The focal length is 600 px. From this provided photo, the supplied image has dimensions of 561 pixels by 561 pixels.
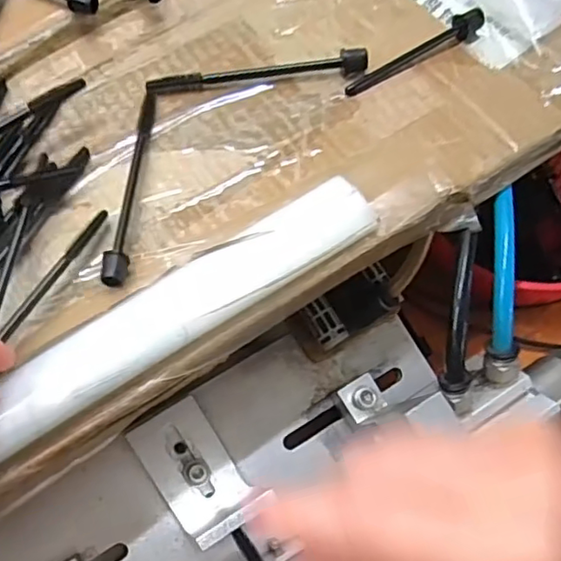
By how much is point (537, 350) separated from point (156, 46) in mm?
273

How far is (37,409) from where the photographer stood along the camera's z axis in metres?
0.200

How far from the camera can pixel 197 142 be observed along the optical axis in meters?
0.275

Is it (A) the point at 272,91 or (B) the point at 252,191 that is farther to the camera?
(A) the point at 272,91

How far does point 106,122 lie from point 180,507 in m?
0.180

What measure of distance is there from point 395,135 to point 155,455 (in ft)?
0.596

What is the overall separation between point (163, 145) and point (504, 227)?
6.01 inches

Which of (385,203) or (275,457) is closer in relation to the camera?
(385,203)

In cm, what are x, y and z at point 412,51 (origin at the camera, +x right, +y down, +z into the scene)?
(6.0, -10.3, 30.2)

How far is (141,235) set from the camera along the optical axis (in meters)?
0.251

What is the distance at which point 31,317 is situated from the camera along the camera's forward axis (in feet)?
0.769

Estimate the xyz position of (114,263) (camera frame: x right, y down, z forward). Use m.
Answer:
(-0.064, -0.006, 0.231)

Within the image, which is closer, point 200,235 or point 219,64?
point 200,235

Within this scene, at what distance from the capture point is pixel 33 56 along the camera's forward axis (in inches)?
11.83

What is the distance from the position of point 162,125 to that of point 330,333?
0.406 feet

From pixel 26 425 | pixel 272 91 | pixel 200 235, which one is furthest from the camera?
pixel 272 91

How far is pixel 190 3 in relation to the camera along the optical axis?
321 millimetres

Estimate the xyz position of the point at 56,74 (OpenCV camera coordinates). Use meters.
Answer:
(-0.107, -0.096, 0.298)

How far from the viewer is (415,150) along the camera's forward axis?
0.273 metres

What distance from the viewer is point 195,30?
0.310 metres

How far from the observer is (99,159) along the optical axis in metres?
0.270

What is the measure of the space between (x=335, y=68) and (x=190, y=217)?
10.2 cm

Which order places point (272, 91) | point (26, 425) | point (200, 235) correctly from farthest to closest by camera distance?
point (272, 91)
point (200, 235)
point (26, 425)
